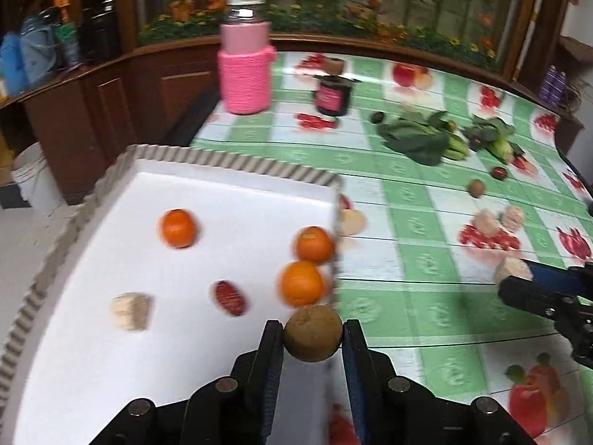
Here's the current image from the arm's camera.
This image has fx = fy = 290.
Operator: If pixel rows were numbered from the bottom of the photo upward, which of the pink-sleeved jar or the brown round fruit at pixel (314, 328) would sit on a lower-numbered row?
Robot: the brown round fruit
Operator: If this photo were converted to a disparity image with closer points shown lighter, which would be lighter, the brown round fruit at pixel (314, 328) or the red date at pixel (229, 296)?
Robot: the brown round fruit
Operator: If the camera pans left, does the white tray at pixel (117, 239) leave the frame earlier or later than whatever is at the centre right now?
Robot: later
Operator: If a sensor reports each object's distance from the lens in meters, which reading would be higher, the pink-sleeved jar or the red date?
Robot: the pink-sleeved jar
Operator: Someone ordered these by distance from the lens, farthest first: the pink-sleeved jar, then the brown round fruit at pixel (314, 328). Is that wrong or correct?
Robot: correct
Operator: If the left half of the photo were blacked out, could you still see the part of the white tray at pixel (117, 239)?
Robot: no
